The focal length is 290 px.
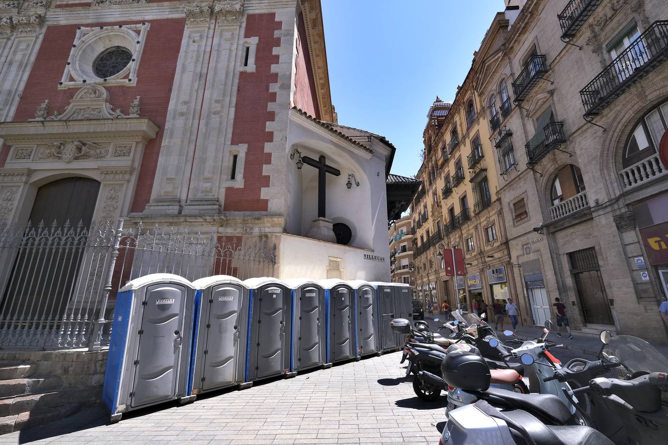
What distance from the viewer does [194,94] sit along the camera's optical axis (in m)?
11.1

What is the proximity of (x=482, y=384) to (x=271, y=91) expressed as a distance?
37.7 feet

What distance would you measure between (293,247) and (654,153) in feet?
40.0

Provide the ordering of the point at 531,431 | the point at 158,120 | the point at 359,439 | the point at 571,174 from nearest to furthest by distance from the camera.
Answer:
the point at 531,431 < the point at 359,439 < the point at 158,120 < the point at 571,174

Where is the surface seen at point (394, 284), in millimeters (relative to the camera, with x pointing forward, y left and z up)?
(9781, -2028, -2061)

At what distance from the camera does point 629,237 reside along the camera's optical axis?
1003 cm

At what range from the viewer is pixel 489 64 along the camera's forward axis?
749 inches

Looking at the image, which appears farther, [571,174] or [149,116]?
[571,174]

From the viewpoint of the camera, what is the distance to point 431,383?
4.82 m

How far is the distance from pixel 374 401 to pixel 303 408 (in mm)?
1165

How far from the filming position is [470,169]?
2281cm

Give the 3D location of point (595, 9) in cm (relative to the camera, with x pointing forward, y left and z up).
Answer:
(1138, -1018, 831)

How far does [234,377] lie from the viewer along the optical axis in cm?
540

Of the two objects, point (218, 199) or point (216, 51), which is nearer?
point (218, 199)

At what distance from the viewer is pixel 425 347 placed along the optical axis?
5332 mm

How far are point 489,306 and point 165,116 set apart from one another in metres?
20.7

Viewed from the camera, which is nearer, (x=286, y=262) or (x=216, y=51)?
(x=286, y=262)

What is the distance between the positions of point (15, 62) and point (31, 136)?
4673mm

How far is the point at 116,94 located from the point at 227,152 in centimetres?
550

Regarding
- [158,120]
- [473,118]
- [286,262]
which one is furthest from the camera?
[473,118]

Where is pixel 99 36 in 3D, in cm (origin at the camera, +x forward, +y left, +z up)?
(1263, 1014, 805)

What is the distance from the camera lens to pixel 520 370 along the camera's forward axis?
423 centimetres

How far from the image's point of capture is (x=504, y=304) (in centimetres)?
1848
